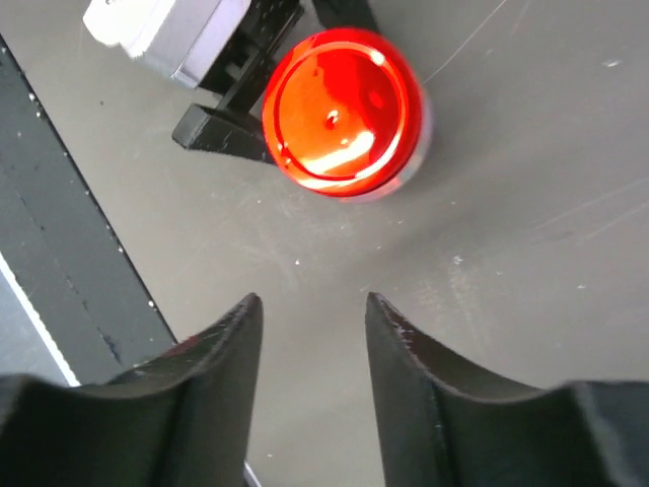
From this photo, how wide is the red lid? (in cm) Round it. Number only.
=> 6
How far off is the red lid from whoever took this picture? (in cm) Round it. Number only.
=> 16
